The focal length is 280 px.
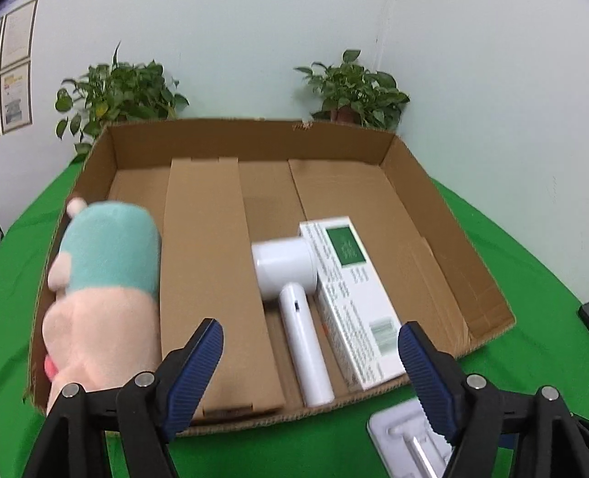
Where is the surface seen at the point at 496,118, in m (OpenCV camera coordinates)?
(0.559, -0.346, 0.585)

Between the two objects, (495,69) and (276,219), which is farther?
(495,69)

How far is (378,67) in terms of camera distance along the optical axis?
3.652 ft

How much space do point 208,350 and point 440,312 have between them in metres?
0.29

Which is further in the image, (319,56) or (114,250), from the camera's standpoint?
(319,56)

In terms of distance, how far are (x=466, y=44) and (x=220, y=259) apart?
0.96 m

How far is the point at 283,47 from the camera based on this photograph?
39.50 inches

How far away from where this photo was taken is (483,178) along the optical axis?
0.68 meters

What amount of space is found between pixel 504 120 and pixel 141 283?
85.8cm

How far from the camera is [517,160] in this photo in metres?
0.55

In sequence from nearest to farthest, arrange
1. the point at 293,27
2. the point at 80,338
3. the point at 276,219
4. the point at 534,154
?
the point at 80,338, the point at 276,219, the point at 534,154, the point at 293,27

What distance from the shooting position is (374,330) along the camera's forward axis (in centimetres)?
22.5

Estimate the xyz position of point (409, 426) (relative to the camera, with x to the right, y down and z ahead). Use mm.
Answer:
(93, 156, 182)

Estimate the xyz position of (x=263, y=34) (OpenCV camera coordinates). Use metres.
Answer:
(-0.141, -0.858, 0.947)

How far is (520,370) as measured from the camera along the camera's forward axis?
23.6 centimetres

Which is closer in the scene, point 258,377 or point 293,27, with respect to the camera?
point 258,377

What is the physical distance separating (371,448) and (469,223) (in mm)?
575

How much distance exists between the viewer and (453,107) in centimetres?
74.2

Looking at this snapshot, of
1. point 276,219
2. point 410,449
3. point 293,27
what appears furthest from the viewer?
point 293,27

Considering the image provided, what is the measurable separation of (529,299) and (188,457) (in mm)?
533

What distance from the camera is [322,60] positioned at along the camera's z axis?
107.4 centimetres

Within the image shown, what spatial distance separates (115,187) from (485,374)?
1.669ft

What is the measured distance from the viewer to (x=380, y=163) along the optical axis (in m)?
0.46
